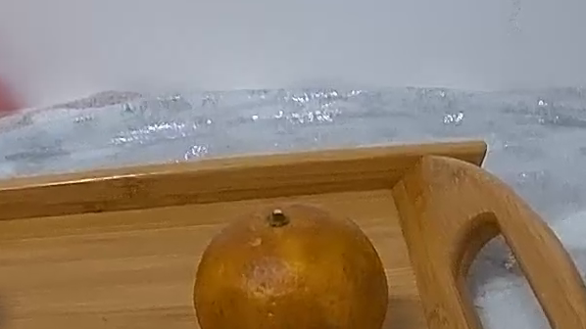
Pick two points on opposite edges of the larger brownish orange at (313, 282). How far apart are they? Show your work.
Actual size ≈ 5.2 cm
Edges: (194, 306), (383, 268)
Size in the image = sqrt((383 - 194)^2 + (306 - 268)^2) = 193 px
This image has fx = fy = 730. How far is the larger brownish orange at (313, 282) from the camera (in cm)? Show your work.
Depth = focal length * actual size / size in the image = 730 * 5.2 / 193 = 19.7 cm
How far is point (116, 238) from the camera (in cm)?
29.2
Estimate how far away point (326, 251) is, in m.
0.184
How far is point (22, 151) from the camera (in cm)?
43.6
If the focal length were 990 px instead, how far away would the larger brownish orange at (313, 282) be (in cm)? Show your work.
Depth = focal length * actual size / size in the image = 990 * 5.2 / 193 = 26.7 cm
